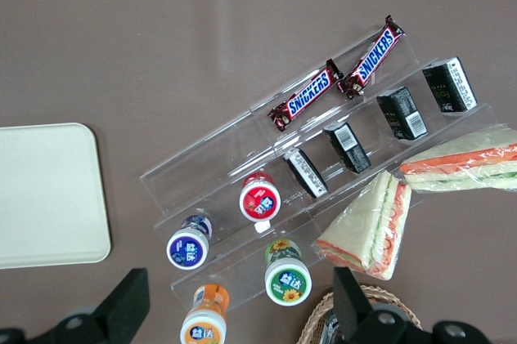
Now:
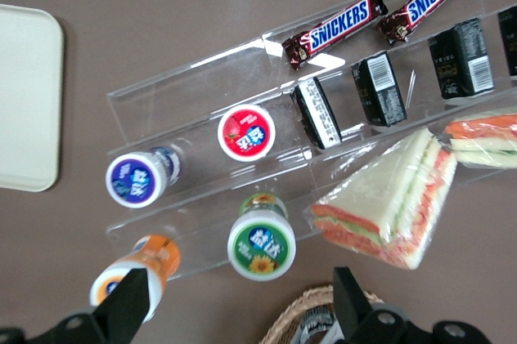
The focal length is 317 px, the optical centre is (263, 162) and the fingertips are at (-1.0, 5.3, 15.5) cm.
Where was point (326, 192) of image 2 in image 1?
[324, 229]
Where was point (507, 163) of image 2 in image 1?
[442, 188]
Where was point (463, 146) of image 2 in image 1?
[413, 179]
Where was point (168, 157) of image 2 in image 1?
[203, 223]
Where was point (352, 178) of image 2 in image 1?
[339, 219]
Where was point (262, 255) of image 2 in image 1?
[290, 289]
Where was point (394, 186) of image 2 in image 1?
[367, 227]
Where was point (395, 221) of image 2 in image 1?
[371, 252]
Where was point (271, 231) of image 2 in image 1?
[293, 272]
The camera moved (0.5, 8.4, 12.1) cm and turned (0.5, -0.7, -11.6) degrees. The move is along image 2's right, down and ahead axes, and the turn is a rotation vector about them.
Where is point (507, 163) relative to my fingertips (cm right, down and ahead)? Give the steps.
Same point in image 1: (442, 188)
Lens distortion: small
Without the rotation = (442, 188) rotated by (-0.5, 0.7, 11.6) degrees = (438, 227)
Shift in x = 438 − 507 = -69 px
Pixels from centre = 438 − 263 = 175 px
Depth = (focal length × move right − pixels from centre × move ahead) ÷ shift = (317 × 0.5 − 175 × 12.1) ÷ (-69) = (158.5 − 2117.5) ÷ (-69) = -1959 ÷ (-69) = 28.4 cm
Right of the camera ≈ 22.2 cm
Down from the camera ≈ 0.1 cm
From the fingertips = (right, down, depth) − fingertips = (22.2, 0.1, 28.4) − (-1.0, 5.3, 15.5) = (23.2, -5.2, 12.9) cm
Between the fingers? no
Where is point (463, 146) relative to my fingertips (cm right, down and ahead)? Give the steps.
Same point in image 1: (413, 179)
Lens distortion: small
Without the rotation = (413, 179) rotated by (-0.5, 0.7, 11.6) degrees = (411, 212)
Shift in y = 212 − 146 = 66 px
Pixels from centre = 212 − 162 = 50 px
Depth = (focal length × move down − pixels from centre × move ahead) ÷ shift = (317 × 8.4 − 50 × 12.1) ÷ 66 = (2662.8 − 605) ÷ 66 = 2057.8 ÷ 66 = 31.2 cm
Right of the camera ≈ 19.9 cm
Down from the camera ≈ -1.6 cm
From the fingertips = (right, down, depth) − fingertips = (19.9, -1.6, 31.2) − (-1.0, 5.3, 15.5) = (20.9, -6.9, 15.7) cm
Between the fingers? no
